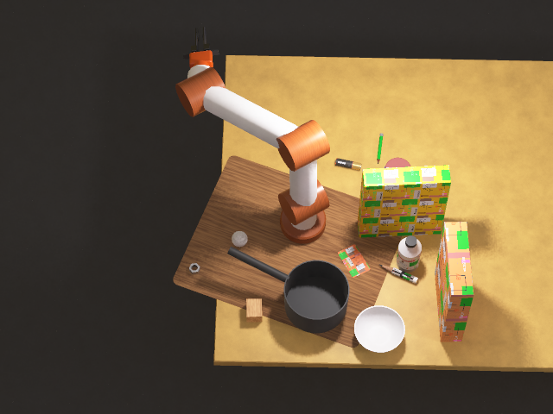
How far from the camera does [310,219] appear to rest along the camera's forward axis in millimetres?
4504

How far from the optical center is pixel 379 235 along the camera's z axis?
4573mm

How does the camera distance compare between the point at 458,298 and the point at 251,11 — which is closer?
the point at 458,298

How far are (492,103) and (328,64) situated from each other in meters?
0.476

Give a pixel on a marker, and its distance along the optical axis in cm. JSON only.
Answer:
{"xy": [401, 273], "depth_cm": 451.0}

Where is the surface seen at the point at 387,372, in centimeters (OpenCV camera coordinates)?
(33.5, 50.0, 514.4)

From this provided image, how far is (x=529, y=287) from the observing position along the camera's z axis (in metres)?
4.512

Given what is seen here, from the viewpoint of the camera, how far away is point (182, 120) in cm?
554.6

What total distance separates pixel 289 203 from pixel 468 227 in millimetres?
518

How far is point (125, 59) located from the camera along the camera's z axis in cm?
565.4

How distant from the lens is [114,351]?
517.2 cm

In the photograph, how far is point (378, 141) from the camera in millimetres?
4715

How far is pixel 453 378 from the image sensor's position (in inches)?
202.20

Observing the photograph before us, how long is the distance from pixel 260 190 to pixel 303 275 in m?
0.293

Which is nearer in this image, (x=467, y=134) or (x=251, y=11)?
(x=467, y=134)

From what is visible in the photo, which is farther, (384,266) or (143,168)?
(143,168)

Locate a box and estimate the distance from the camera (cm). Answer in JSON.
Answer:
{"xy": [403, 201], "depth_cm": 440.1}

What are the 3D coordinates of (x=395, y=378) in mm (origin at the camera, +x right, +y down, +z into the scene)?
(358, 517, 5135)

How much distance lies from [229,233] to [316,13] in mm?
1390
